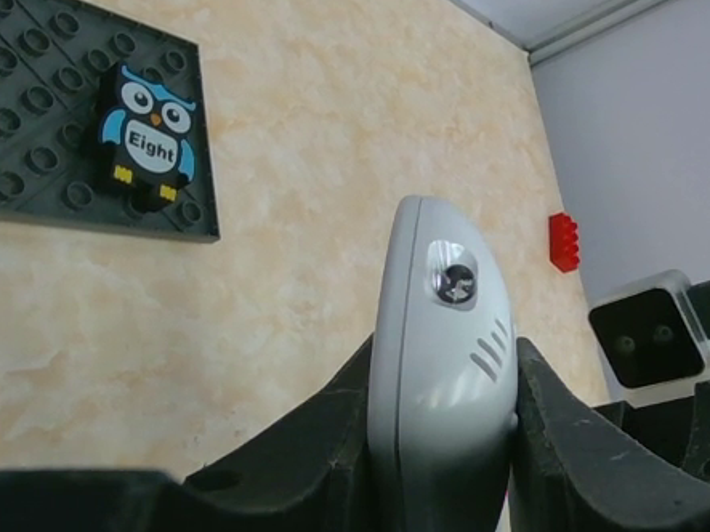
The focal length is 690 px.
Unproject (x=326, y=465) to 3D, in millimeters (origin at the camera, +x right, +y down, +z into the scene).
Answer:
(-3, 23, 82)

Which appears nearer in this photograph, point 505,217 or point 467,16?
point 505,217

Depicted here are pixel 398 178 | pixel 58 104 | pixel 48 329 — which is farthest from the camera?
pixel 398 178

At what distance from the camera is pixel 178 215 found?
15.88 inches

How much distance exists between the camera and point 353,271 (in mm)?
514

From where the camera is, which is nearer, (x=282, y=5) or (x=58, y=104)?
(x=58, y=104)

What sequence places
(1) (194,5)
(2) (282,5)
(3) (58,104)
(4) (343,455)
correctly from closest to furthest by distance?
(4) (343,455) → (3) (58,104) → (1) (194,5) → (2) (282,5)

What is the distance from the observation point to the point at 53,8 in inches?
15.21

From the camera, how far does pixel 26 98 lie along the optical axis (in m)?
0.358

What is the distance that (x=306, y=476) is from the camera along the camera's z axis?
0.079 meters

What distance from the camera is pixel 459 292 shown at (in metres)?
0.098

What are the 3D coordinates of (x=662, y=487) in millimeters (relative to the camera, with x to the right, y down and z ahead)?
(33, 24, 71)

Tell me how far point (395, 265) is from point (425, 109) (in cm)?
58.2

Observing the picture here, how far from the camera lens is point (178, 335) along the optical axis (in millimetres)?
393

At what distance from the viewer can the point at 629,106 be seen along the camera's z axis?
86.4cm

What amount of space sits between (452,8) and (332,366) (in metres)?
0.481

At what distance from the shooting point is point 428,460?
0.091m

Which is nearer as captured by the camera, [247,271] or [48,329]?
[48,329]

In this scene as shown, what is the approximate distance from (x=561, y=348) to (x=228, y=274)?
43.7cm

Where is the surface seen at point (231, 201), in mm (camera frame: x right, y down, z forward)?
(-75, -41, 448)

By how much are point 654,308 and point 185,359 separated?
246 millimetres

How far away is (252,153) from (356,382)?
378 millimetres

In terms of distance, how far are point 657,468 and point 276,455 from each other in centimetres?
4.6
